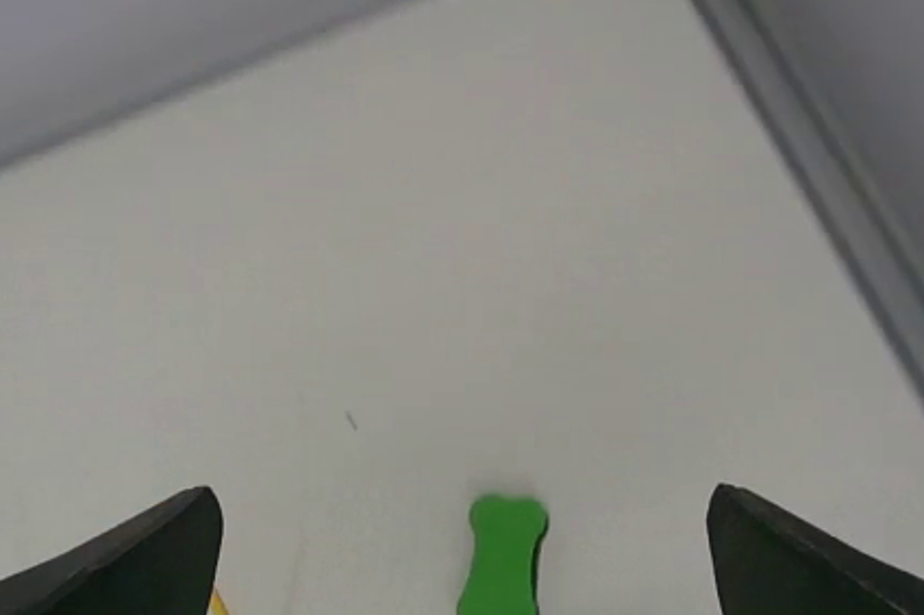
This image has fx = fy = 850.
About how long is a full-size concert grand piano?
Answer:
About 2.7 metres
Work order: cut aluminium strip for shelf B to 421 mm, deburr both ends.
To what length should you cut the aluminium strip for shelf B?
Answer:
421 mm
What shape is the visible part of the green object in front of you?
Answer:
It has a wide end with rounded corners and narrows below it.
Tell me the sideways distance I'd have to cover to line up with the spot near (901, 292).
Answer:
249 mm right
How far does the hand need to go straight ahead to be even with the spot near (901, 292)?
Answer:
277 mm
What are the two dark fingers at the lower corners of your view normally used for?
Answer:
They are used for gripping and holding objects.
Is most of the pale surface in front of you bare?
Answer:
Yes, mostly bare.
